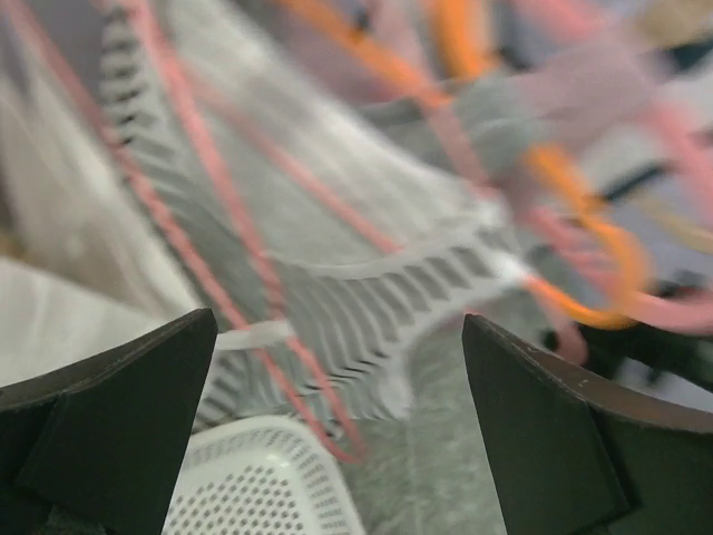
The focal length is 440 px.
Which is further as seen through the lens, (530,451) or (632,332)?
(632,332)

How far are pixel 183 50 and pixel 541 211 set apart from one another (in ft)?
0.733

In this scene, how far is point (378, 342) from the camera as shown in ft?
0.971

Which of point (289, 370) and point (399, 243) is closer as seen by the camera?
point (399, 243)

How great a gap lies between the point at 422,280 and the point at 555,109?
0.107m

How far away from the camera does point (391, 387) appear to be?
1.034ft

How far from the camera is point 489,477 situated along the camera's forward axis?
58.4 cm

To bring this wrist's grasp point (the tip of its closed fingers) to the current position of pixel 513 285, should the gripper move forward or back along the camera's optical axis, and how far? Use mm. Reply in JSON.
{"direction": "forward", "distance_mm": 65}

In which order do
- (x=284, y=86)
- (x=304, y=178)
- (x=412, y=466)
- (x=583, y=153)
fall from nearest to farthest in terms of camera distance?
(x=583, y=153) → (x=284, y=86) → (x=304, y=178) → (x=412, y=466)

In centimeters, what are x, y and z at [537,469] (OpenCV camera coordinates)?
(3.7, 4.1, 8.8)

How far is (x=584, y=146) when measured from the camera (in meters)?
0.209

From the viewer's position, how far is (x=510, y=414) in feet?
0.337

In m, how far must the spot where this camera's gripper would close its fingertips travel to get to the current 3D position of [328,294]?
0.154

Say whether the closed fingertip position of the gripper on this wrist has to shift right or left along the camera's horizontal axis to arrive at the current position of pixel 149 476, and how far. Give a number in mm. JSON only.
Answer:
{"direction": "left", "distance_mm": 44}

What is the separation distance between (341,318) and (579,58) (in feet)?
0.673

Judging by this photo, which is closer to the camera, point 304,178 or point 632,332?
point 304,178

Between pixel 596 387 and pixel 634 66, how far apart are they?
0.548ft

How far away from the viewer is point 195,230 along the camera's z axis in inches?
12.64

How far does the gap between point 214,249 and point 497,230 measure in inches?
8.39

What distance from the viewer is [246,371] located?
1.402 feet

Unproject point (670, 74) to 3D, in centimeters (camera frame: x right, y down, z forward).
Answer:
(20.4, -12.7, 27.9)

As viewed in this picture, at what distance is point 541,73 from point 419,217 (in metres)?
0.090

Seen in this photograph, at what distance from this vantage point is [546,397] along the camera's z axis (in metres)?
0.084

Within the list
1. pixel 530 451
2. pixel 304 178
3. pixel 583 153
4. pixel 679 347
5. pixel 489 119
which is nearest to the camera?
pixel 530 451

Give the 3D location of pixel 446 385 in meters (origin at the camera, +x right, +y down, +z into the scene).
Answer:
(0.131, 0.164, 0.624)

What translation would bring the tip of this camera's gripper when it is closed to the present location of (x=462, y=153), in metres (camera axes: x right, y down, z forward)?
(0.055, -0.071, 0.050)

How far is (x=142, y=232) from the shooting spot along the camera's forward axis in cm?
31.3
